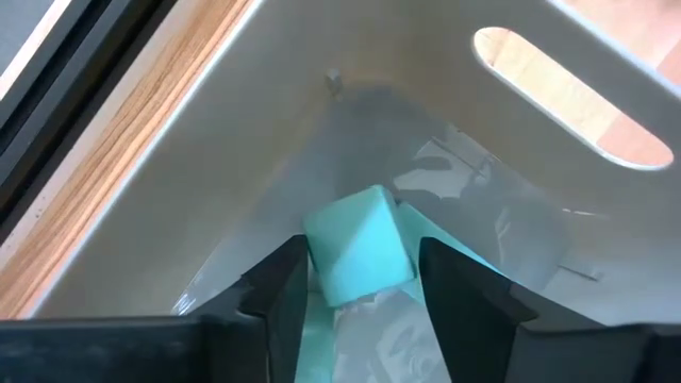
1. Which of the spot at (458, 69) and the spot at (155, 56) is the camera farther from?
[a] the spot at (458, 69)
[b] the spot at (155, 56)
b
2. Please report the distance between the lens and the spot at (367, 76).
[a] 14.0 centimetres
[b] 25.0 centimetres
a
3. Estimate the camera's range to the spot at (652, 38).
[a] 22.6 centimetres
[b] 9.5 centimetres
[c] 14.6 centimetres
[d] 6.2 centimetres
c
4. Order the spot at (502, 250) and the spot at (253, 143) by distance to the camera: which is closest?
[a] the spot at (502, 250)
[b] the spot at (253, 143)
b
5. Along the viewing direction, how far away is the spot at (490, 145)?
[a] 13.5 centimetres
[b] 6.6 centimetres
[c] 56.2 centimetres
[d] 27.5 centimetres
a
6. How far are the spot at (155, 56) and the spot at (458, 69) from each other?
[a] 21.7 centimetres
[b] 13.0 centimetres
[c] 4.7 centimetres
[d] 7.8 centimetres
b
